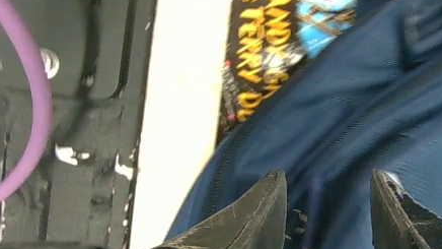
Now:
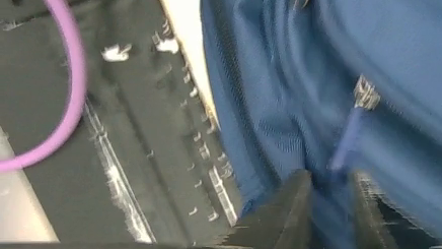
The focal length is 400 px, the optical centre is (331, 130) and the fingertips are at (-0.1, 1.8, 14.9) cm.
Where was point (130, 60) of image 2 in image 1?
[77, 167]
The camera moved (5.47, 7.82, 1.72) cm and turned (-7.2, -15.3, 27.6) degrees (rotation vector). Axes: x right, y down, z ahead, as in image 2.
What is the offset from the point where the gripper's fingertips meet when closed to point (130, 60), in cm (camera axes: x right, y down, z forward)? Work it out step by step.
In image 1: (77, 167)
Lens distortion: small
Corrected for the turn = (77, 167) rotated by (7.2, 15.3, -27.6) degrees = (235, 193)
Parallax in y = 193 − 60 = 133 px
Pixels from centre = 193 − 130 = 63 px
Depth = (focal length × move down − pixels from centre × move ahead) / parallax = (400 × 7.82 − 63 × 1.72) / 133 = (3128 − 108.36) / 133 = 3019.64 / 133 = 22.7 cm
Right of the camera = (x − centre x) × depth / focal length = (130 − 331) × 22.7 / 400 = -11.4 cm
Down from the camera = (y − centre y) × depth / focal length = (60 − 130) × 22.7 / 400 = -4.0 cm
Offset = (right, down, depth) − fingertips = (-11.4, -4.0, 22.7) − (-0.1, 1.8, 14.9) = (-11.3, -5.8, 7.8) cm
If I closed now, would that point be between the fingertips? no
